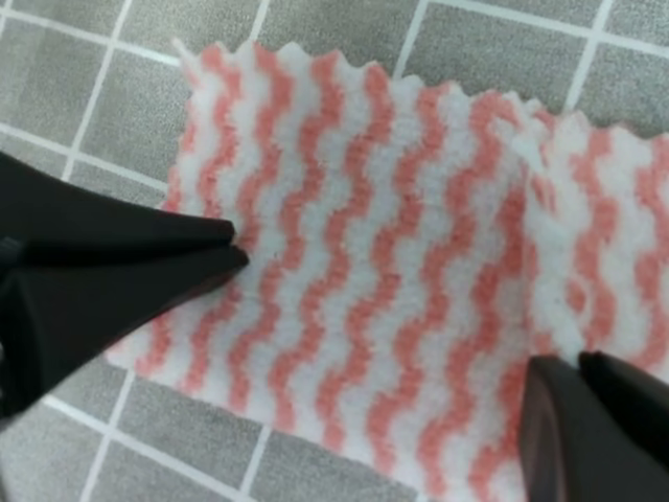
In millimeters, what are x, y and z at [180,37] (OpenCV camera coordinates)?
(-45, -73, 202)

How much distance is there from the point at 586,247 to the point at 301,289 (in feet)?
0.228

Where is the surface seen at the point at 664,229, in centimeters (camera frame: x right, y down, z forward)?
(7.7, -0.9, 14.4)

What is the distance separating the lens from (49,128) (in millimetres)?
214

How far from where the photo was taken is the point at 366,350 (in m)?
0.158

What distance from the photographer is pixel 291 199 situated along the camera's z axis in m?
0.169

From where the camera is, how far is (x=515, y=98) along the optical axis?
0.165m

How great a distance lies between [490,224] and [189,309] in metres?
0.087

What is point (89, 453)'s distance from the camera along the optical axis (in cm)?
20.3

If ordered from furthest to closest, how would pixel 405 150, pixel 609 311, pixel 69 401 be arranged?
pixel 69 401 → pixel 405 150 → pixel 609 311

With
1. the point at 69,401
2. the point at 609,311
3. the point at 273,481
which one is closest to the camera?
the point at 609,311

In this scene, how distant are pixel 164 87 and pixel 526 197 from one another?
11.8 cm

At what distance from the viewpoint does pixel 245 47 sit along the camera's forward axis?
0.603 feet

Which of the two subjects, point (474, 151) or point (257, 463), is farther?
point (257, 463)

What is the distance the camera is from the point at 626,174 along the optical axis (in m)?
0.149

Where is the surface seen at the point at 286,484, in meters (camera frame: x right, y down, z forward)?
(-0.011, 0.062, 0.185)

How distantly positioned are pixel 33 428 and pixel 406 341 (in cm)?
13.0

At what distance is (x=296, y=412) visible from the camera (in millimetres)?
161

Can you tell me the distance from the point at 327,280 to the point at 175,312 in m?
0.050

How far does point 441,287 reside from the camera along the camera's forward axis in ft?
0.517

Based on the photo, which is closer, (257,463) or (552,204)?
(552,204)

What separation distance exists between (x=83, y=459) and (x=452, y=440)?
11.8cm

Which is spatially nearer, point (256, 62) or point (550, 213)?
point (550, 213)
